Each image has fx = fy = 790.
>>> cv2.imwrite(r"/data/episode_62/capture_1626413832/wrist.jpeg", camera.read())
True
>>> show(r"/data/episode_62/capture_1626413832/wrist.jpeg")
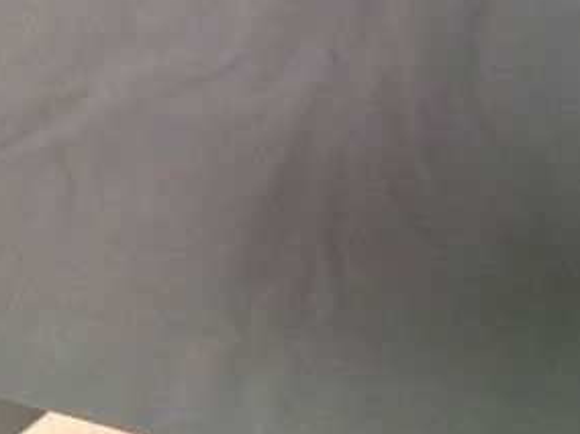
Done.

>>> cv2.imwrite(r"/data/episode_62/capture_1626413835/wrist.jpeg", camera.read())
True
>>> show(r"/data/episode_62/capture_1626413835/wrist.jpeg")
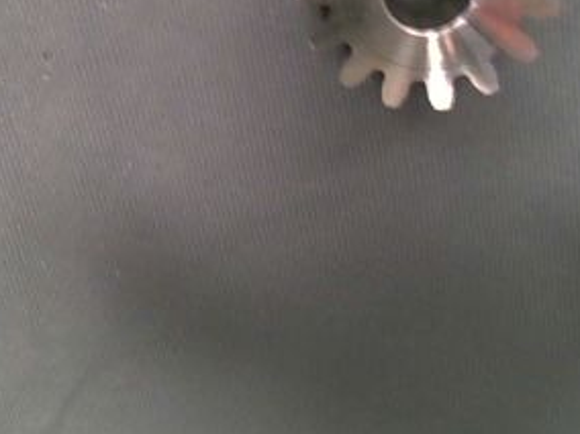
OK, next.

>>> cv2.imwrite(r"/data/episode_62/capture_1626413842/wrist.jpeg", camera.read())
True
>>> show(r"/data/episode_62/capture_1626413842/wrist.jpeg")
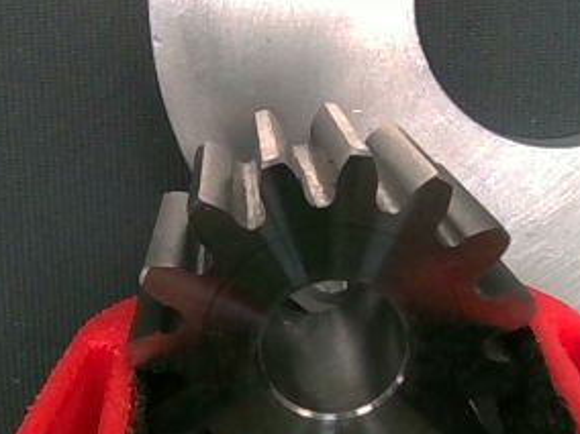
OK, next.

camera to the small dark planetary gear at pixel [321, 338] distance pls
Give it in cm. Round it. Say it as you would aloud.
Nine centimetres.
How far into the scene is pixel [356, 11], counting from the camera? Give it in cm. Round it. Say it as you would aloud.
Thirteen centimetres.
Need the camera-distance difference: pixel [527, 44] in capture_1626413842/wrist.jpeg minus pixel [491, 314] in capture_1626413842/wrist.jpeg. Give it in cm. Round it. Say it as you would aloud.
Five centimetres.
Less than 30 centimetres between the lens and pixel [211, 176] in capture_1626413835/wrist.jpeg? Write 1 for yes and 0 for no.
1
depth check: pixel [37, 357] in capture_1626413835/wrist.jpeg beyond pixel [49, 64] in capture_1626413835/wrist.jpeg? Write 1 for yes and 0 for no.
1
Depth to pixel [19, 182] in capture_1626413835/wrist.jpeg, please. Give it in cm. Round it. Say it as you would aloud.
Sixteen centimetres.
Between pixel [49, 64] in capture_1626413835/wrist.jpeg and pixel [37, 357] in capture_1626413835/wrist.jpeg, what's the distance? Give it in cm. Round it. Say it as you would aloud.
Seven centimetres.
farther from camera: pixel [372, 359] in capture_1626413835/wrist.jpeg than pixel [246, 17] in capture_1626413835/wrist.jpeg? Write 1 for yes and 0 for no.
1
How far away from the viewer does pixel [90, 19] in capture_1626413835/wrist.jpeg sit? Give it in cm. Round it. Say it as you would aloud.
Fifteen centimetres.
